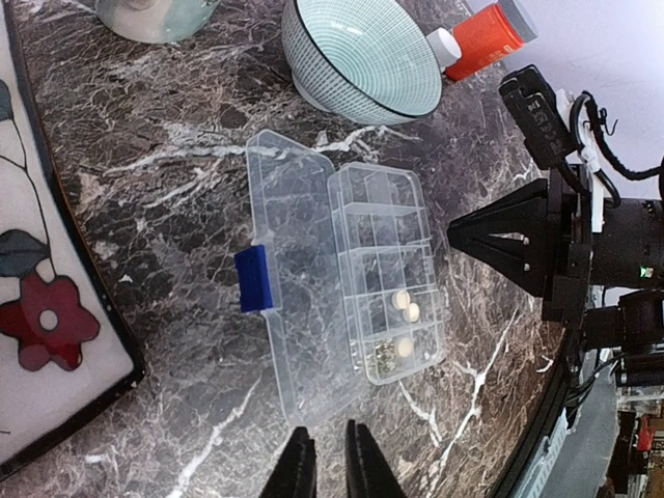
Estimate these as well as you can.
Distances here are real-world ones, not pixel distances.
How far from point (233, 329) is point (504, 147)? Roughly 37.3 centimetres.
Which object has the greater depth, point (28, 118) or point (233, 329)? Point (233, 329).
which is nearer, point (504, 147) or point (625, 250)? Point (625, 250).
